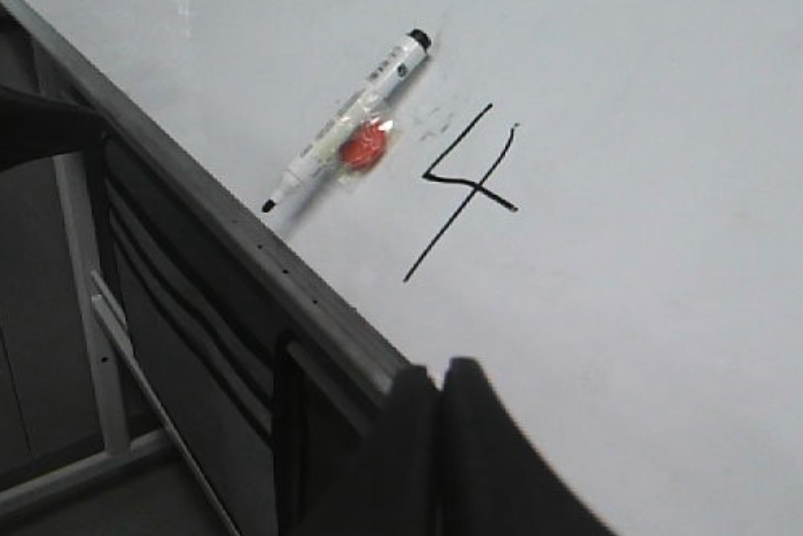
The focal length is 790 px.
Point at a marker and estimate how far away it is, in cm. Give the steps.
Location: (406, 55)
Edge pixels: (266, 211), (426, 34)
Span in the image = √((426 − 266)² + (211 − 34)²) = 239 px
Real span ≈ 12.9 cm
Depth = focal length × real span / span in the image = 790 × 12.9 / 239 = 42.6 cm
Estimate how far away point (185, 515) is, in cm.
125.1
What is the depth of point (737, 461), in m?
0.265
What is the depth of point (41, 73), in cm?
97.1
